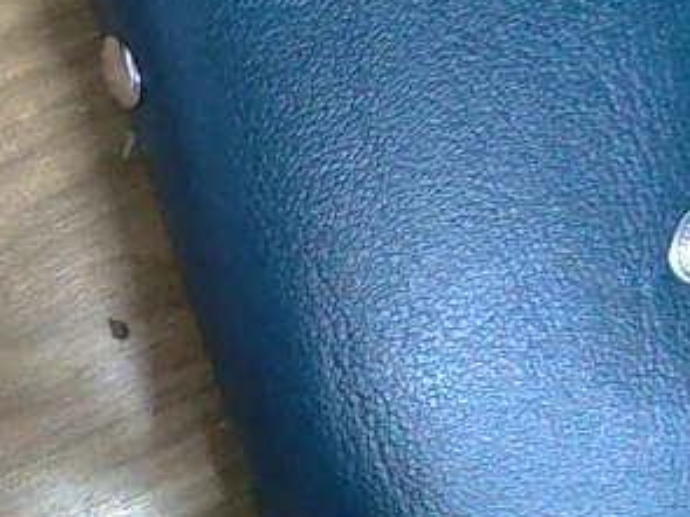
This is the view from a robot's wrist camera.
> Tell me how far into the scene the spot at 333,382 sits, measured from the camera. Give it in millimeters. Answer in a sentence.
The depth of the spot at 333,382 is 89 millimeters.
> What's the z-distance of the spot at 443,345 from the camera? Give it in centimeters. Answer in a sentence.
The camera is separated from the spot at 443,345 by 9.3 centimeters.
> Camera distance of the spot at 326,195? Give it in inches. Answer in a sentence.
The distance from the camera to the spot at 326,195 is 3.4 inches.
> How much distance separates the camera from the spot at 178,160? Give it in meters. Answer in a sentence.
In this image, the depth of the spot at 178,160 is roughly 0.085 meters.
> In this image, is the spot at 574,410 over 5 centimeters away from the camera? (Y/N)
Y
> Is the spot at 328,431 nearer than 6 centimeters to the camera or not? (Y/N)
N
